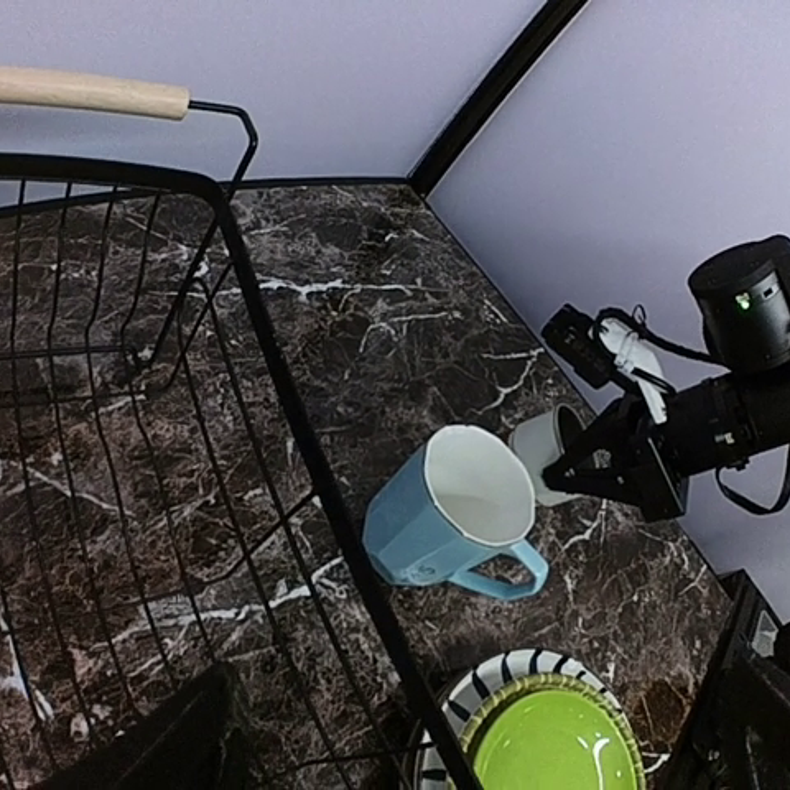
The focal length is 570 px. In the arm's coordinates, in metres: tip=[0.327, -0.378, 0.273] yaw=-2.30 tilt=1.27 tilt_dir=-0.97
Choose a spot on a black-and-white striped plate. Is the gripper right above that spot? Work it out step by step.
Black-and-white striped plate: pixel (499, 670)
Going straight down, the gripper lands at: (209, 762)
Error right in the image ≈ 0.179 m
Error up in the image ≈ 0.090 m
Image right, in the arm's axes = (cos(yaw), sin(yaw)) = (cos(-2.30), sin(-2.30)) = (-0.666, -0.746)
Image up, in the arm's axes = (-sin(yaw), cos(yaw)) = (0.746, -0.666)
Move = error right × image right + error up × image up = 0.179 × (-0.666, -0.746) + 0.090 × (0.746, -0.666) = (-0.052, -0.193) m
New position = tip + move = (0.327, -0.378) + (-0.052, -0.193) = (0.275, -0.571) m
Distance to move = √((-0.052)² + (-0.193)²) = 0.200 m
Lined up (within 0.02 m)? 0.200 ≥ 0.02, so no
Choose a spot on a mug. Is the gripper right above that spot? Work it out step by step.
Mug: pixel (540, 440)
Going straight down, the gripper lands at: (209, 762)
Error right in the image ≈ 0.166 m
Error up in the image ≈ 0.244 m
Image right, in the arm's axes = (cos(yaw), sin(yaw)) = (cos(-2.30), sin(-2.30)) = (-0.666, -0.746)
Image up, in the arm's axes = (-sin(yaw), cos(yaw)) = (0.746, -0.666)
Move = error right × image right + error up × image up = 0.166 × (-0.666, -0.746) + 0.244 × (0.746, -0.666) = (0.071, -0.286) m
New position = tip + move = (0.327, -0.378) + (0.071, -0.286) = (0.398, -0.664) m
Distance to move = √(0.071² + (-0.286)²) = 0.295 m
Lined up (within 0.02 m)? 0.295 ≥ 0.02, so no
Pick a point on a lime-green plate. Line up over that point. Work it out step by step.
Lime-green plate: pixel (547, 733)
Going straight down, the gripper lands at: (209, 762)
Error right in the image ≈ 0.209 m
Error up in the image ≈ 0.045 m
Image right, in the arm's axes = (cos(yaw), sin(yaw)) = (cos(-2.30), sin(-2.30)) = (-0.666, -0.746)
Image up, in the arm's axes = (-sin(yaw), cos(yaw)) = (0.746, -0.666)
Move = error right × image right + error up × image up = 0.209 × (-0.666, -0.746) + 0.045 × (0.746, -0.666) = (-0.106, -0.186) m
New position = tip + move = (0.327, -0.378) + (-0.106, -0.186) = (0.221, -0.564) m
Distance to move = √((-0.106)² + (-0.186)²) = 0.214 m
Lined up to begin with (within 0.02 m)? 0.214 ≥ 0.02, so no
